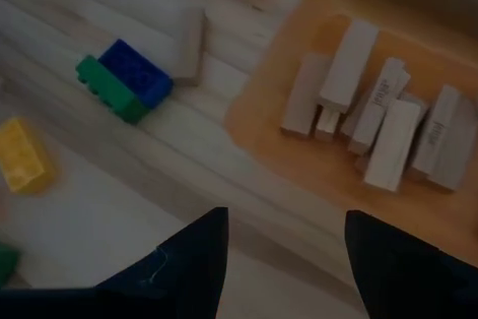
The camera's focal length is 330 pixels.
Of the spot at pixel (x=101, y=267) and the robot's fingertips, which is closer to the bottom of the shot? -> The spot at pixel (x=101, y=267).
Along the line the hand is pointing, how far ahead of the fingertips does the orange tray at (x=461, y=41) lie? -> About 20.7 cm.
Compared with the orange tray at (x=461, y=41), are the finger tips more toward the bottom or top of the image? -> Bottom.
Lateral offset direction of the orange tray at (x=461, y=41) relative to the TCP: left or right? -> Right.
